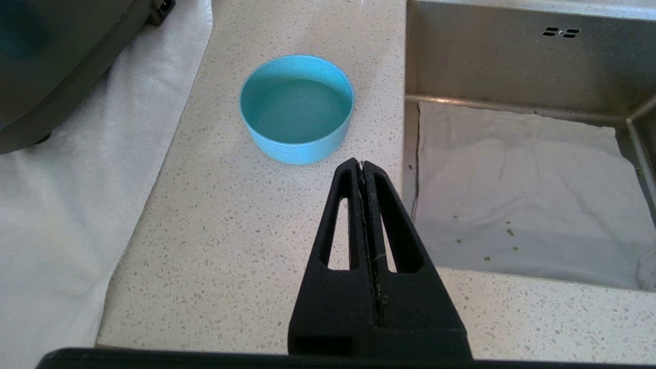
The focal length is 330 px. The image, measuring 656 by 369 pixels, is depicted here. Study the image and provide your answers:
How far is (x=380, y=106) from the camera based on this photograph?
0.400 m

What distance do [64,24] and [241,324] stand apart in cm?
30.0

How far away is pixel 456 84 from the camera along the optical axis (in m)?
0.483

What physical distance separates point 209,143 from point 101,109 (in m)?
0.117

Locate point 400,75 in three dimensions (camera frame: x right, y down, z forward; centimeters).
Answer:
(9.2, -14.3, 42.4)

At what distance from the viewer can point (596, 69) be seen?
443mm

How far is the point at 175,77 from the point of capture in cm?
39.4

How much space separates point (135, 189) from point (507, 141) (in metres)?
0.463

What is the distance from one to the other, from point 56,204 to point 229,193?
166 millimetres

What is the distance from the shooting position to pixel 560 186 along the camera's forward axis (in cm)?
42.5

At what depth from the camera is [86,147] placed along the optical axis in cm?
33.6

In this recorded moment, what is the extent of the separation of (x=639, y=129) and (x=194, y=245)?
61.8cm

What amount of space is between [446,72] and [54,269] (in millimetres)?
516

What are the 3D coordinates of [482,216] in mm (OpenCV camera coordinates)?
(181, 35, 388)

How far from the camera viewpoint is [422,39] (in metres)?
0.443

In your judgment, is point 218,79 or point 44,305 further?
point 218,79

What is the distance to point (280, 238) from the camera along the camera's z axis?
0.321 meters

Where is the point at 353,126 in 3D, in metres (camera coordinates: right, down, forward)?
(0.028, -0.070, 0.385)

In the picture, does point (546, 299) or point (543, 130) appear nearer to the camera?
point (546, 299)

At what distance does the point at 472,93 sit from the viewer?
48.9 centimetres
